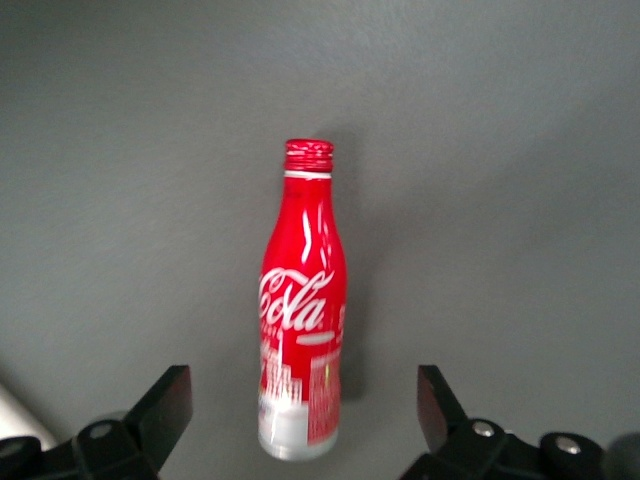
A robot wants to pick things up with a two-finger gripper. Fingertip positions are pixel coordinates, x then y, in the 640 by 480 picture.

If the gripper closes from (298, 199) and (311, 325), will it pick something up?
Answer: No

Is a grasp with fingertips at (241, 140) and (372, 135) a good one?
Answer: No

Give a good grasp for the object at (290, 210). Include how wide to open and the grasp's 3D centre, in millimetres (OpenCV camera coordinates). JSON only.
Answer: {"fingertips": [[246, 292], [362, 297]], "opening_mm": 71, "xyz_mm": [-12, 34, 236]}

